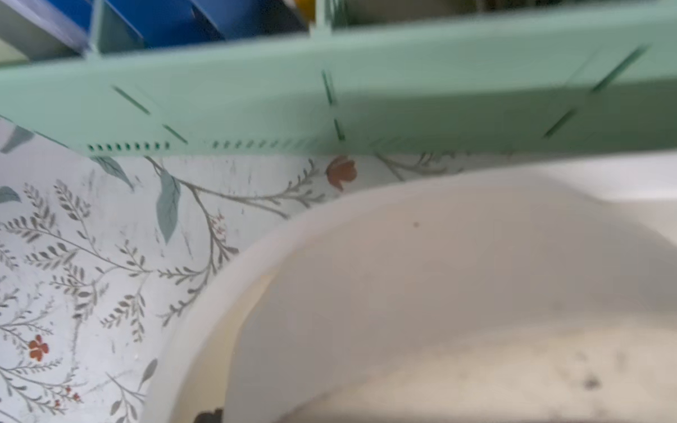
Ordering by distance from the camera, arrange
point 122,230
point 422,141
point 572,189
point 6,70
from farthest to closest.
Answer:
point 122,230, point 422,141, point 6,70, point 572,189

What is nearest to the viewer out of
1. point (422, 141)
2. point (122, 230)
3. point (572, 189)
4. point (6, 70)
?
point (572, 189)

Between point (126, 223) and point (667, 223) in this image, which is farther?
point (126, 223)

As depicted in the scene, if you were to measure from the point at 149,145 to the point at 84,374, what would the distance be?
12.8 cm

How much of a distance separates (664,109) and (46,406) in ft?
1.002

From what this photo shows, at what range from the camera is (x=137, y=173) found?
0.207 meters

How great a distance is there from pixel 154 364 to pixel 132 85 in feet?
0.450

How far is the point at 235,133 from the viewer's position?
0.567ft

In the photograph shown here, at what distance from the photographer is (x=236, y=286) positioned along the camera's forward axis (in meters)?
0.099

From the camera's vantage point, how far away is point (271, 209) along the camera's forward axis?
196 mm

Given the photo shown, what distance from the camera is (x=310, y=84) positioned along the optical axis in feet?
0.425

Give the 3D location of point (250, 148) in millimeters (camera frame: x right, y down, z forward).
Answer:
(-47, -30, 190)

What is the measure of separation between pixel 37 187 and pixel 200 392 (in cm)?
20.2

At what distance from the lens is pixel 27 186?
0.701ft

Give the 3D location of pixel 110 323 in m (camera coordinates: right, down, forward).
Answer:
(-0.130, 0.060, 0.193)

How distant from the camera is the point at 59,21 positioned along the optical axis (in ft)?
0.441

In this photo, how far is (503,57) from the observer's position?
117mm

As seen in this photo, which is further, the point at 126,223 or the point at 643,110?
the point at 126,223

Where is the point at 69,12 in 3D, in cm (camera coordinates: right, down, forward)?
(-10.8, -7.6, 13.4)

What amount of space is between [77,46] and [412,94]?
0.459 ft

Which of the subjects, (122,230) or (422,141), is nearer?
(422,141)

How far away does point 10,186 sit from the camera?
0.706ft
